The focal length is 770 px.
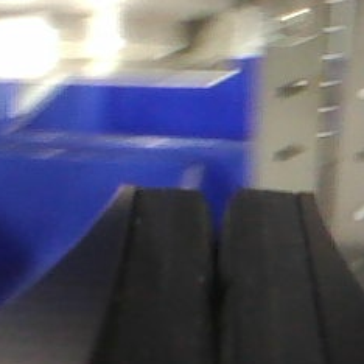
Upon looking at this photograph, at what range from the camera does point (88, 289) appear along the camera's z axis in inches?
3.40

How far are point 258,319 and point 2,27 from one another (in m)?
0.280

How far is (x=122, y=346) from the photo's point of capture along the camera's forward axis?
83mm

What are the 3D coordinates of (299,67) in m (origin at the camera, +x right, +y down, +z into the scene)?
(0.078, -0.075, 0.503)

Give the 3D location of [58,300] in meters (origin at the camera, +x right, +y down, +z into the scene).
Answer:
(-0.013, 0.012, 0.084)

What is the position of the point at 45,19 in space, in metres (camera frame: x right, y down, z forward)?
(-0.061, -0.073, 0.340)

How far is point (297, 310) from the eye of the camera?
0.292ft

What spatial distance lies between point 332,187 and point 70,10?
279 mm

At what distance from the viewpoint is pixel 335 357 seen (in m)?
0.081

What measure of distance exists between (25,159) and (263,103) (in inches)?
20.43

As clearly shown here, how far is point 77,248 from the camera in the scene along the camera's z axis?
3.88 inches

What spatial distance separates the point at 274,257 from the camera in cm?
10.1

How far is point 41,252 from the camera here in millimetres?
1035

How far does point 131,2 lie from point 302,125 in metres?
0.229

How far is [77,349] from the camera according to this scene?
74 millimetres

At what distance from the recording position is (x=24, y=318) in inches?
3.14
